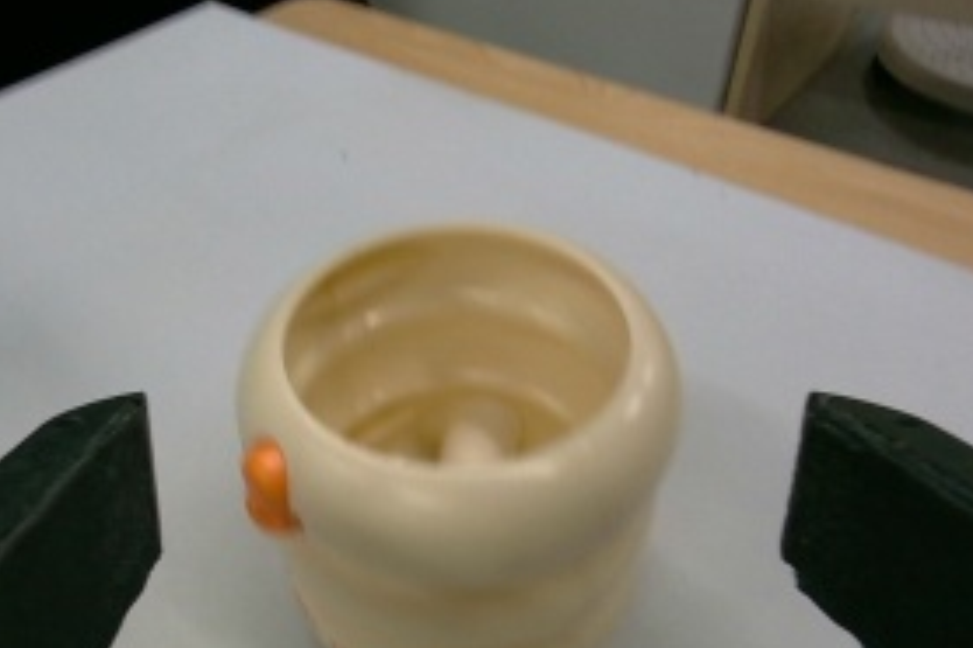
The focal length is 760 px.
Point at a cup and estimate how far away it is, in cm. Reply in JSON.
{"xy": [460, 376], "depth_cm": 22.8}
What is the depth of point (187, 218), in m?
0.39
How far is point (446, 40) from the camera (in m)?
0.56
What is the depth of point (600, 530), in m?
0.15
